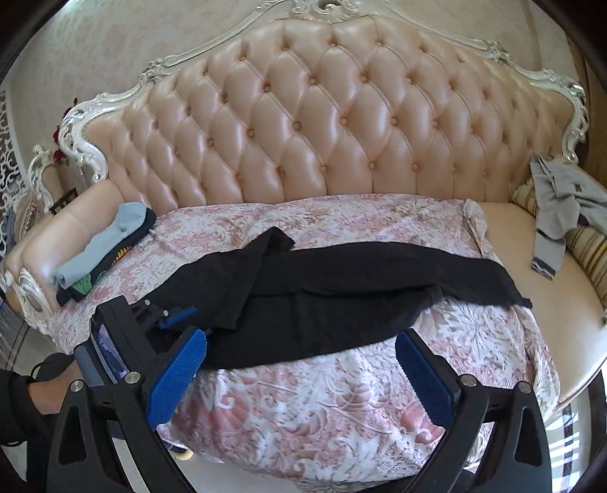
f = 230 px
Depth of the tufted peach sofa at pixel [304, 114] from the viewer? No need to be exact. 538 millimeters
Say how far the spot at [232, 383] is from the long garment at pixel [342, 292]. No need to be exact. 182 millimeters
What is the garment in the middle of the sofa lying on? A floral cloth
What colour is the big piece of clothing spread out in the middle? Black
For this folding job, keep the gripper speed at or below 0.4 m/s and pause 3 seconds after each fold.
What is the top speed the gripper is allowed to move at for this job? 0.4 m/s
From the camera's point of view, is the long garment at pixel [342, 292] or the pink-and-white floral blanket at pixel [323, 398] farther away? The long garment
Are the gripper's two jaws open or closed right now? The jaws are open, with a wide gap between them.
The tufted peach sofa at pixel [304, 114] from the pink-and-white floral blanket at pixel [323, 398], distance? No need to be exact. 626 millimeters
